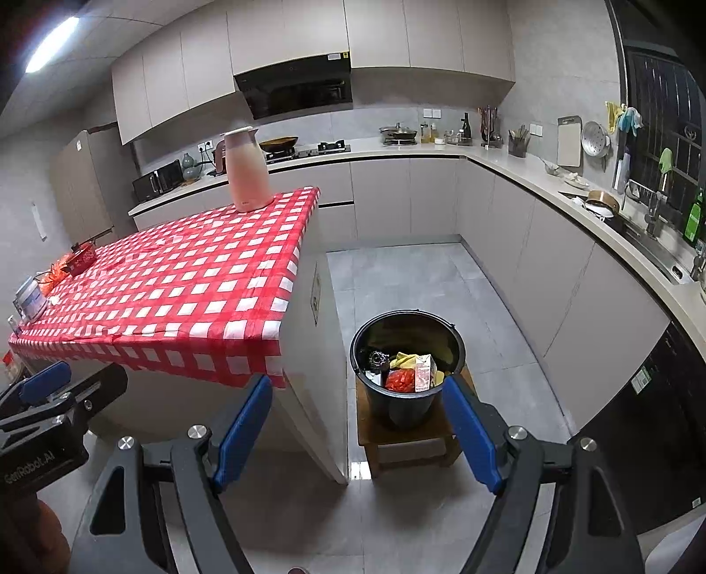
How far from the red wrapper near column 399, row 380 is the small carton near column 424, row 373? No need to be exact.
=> 61 millimeters
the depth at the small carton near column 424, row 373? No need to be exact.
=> 575 millimeters
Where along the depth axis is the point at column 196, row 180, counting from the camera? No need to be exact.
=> 2016 millimeters
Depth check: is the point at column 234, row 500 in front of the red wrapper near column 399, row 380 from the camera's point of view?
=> no
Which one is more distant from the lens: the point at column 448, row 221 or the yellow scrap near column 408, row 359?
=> the point at column 448, row 221
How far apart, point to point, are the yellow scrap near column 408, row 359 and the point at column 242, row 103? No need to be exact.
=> 2509 millimeters
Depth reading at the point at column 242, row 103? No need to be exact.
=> 1775 millimeters
